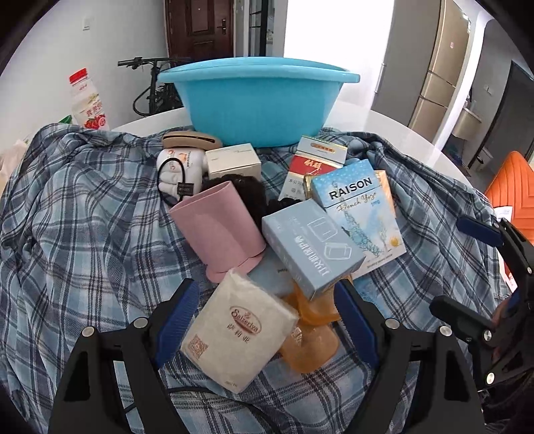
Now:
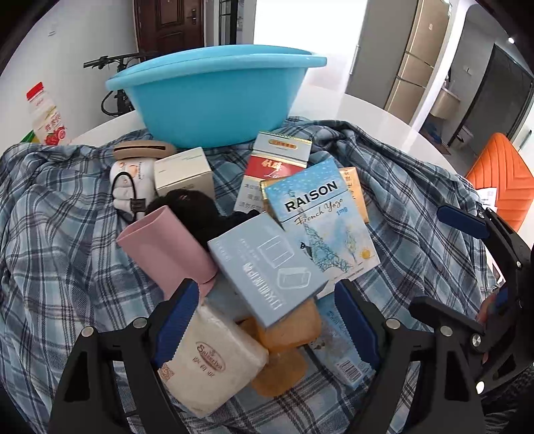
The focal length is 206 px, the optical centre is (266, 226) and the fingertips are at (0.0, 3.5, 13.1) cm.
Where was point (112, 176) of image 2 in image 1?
[160, 161]
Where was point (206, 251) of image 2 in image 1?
[258, 227]
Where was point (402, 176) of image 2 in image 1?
[423, 186]
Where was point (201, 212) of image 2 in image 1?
[255, 194]
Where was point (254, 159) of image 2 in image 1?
[298, 158]
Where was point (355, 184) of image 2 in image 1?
[384, 184]
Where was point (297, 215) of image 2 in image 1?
[338, 202]
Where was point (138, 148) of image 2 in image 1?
[189, 137]
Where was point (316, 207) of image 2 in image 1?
[354, 197]
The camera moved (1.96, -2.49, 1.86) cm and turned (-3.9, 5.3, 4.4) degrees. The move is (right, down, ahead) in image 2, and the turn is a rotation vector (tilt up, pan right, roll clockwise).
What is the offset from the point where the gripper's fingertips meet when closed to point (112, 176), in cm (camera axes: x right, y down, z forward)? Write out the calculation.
Match in image 1: (160, 161)
Lens distortion: too large to triangulate
Depth by eye ≈ 17.7 cm
Right of the camera ≈ -17.2 cm
Down from the camera ≈ -5.6 cm
Offset = (right, down, depth) − fingertips = (-17.2, -5.6, 17.7) − (0.0, 3.5, 13.1) = (-17.2, -9.1, 4.6) cm
Would closing now pinch that exact spot? no
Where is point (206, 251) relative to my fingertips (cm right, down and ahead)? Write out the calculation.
Match in image 1: (258, 227)
Lens distortion: small
Without the rotation = (258, 227) rotated by (3.9, -5.3, -4.4) degrees = (238, 214)
Disparity in y = 214 − 251 = -37 px
Pixels from centre = 214 − 226 = -12 px
Depth = (focal length × move down − pixels from centre × move ahead) / disparity = (206 × (-2.49) − (-12) × 1.86) / (-37) = (-512.94 − (-22.32)) / (-37) = -490.62 / (-37) = 13.3 cm
Right of the camera ≈ -4.0 cm
Down from the camera ≈ 1.7 cm
Offset = (right, down, depth) − fingertips = (-4.0, 1.7, 13.3) − (0.0, 3.5, 13.1) = (-4.0, -1.8, 0.2) cm
Would closing now pinch that exact spot? maybe
